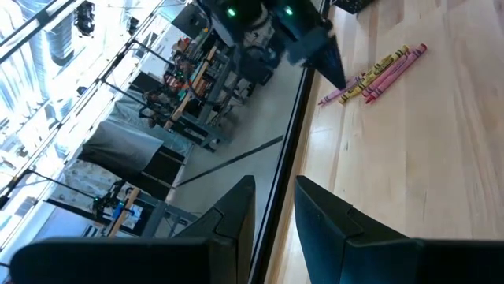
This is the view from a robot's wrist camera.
Looking at this wrist-camera photo, should the end effector go up or down to be pointed right at the yellow crayon at (x=380, y=66)? up
Approach-axis distance from fingertips to the pink crayon at (x=396, y=65), please. (in millimeters) Digits only. 248
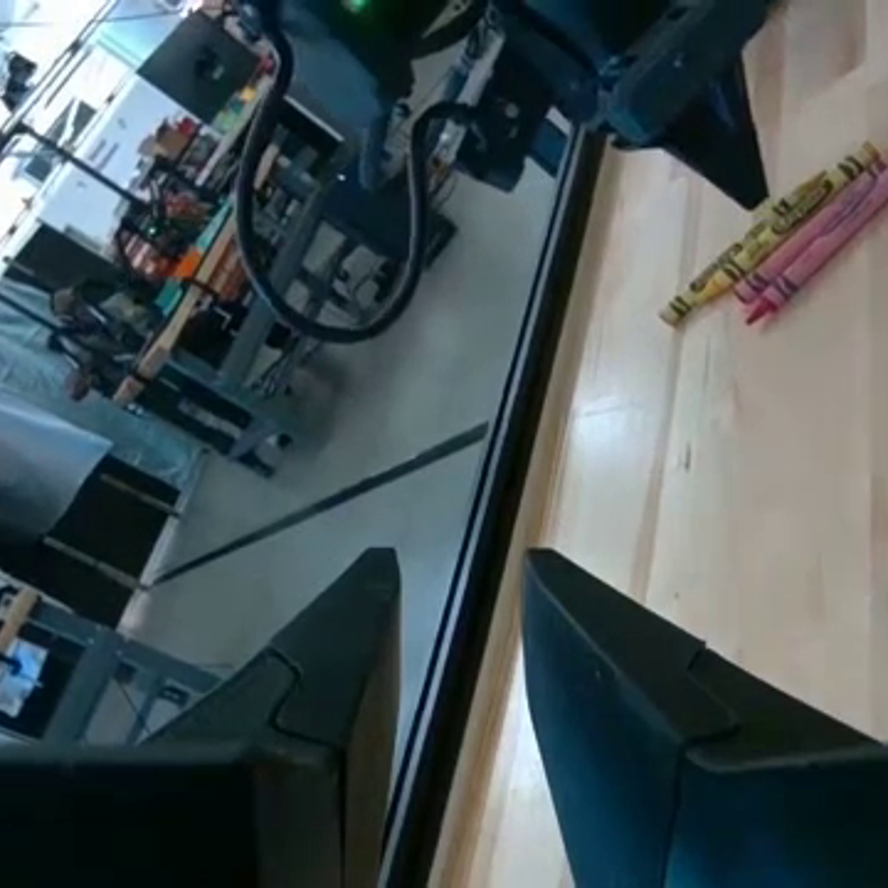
Looking at this wrist-camera photo, should the end effector go up or down to be pointed right at the yellow crayon? up
Approach-axis distance from fingertips to the yellow crayon, please. (in millimeters) Digits only. 272
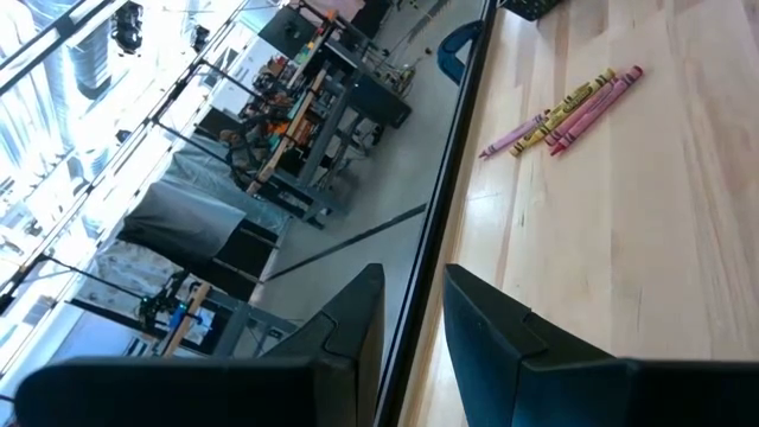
Looking at this wrist-camera photo, should the end effector go up or down to be pointed right at the yellow crayon at (x=584, y=93)? up
Approach-axis distance from fingertips to the yellow crayon at (x=584, y=93), please. (in millimeters) Digits only. 267
